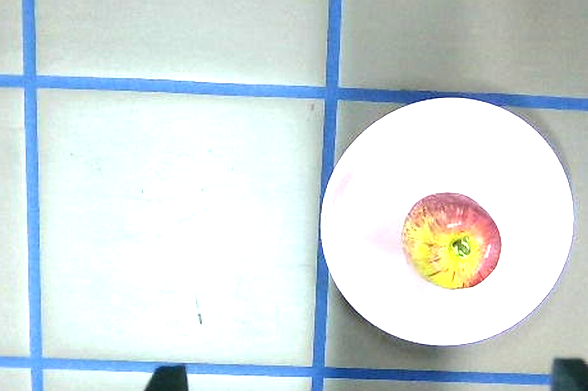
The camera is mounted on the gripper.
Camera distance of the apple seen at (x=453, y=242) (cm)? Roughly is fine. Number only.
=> 42
